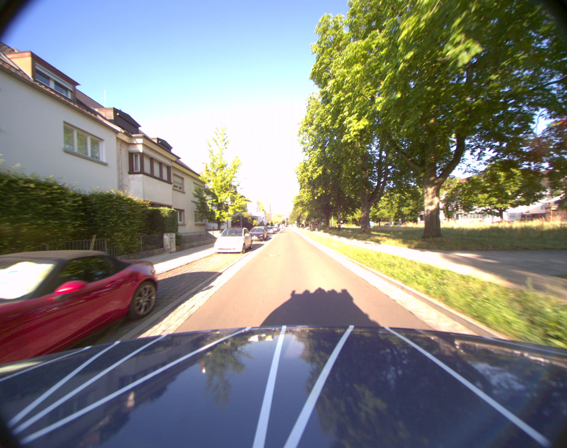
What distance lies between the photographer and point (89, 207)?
777 centimetres

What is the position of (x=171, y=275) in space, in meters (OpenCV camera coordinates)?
(-4.02, 1.74, 7.07)

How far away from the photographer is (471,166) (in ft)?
41.2

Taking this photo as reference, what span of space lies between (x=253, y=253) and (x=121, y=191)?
8.60m

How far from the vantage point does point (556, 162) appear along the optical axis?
851 centimetres

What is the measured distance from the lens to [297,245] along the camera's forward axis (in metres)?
16.0

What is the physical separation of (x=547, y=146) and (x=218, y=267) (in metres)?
16.7

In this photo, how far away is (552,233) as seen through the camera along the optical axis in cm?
1234

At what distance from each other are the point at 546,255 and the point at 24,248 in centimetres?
1617

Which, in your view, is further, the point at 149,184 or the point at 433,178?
the point at 149,184

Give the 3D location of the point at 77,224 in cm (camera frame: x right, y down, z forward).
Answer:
(-775, -5, 745)

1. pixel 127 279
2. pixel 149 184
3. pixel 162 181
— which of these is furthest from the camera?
pixel 162 181

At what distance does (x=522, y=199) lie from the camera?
1068 inches

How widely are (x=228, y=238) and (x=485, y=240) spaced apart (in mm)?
14032

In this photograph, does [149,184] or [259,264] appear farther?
[149,184]

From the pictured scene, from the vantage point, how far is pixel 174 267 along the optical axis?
8.14 metres

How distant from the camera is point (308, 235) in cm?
2531

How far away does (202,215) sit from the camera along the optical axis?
2002 cm

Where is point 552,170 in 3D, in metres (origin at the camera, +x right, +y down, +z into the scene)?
(11.30, -2.37, 8.39)

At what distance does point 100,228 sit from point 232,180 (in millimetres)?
16131

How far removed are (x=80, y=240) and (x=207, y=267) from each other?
4.73 metres

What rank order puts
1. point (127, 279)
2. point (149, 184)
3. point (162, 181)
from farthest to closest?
point (162, 181), point (149, 184), point (127, 279)

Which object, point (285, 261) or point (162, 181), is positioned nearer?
point (285, 261)
